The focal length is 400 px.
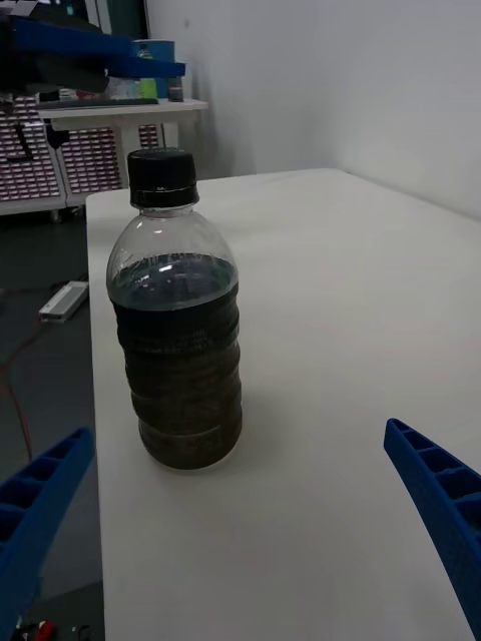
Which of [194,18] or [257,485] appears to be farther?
[194,18]

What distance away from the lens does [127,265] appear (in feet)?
0.605

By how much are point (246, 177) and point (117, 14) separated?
2743 millimetres

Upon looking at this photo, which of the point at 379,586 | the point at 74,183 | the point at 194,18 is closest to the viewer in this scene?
the point at 379,586

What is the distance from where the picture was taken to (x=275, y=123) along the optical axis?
4.046ft

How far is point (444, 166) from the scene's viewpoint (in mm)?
676

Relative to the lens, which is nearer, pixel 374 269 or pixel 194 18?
pixel 374 269

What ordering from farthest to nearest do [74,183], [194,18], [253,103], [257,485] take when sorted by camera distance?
1. [74,183]
2. [194,18]
3. [253,103]
4. [257,485]

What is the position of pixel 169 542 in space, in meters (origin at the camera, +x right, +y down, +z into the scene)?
(-0.036, 0.118, 0.211)

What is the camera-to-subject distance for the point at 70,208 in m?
3.241

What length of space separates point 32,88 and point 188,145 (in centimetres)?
212.8

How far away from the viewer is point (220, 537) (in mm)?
212

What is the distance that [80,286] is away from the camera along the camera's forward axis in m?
2.215

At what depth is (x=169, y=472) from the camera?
24.8 centimetres

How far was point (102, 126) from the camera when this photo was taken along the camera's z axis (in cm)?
140.8

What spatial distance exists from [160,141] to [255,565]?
3.038m

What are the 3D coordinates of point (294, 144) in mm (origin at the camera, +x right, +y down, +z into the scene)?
(169, -525, 1150)

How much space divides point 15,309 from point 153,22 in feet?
6.812

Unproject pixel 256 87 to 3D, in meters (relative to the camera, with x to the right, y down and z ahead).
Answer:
(0.066, -0.793, 1.312)

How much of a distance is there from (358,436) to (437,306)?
21.3 centimetres

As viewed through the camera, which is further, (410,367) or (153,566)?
(410,367)

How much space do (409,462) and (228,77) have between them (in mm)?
1718

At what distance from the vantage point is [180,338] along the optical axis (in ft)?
0.625
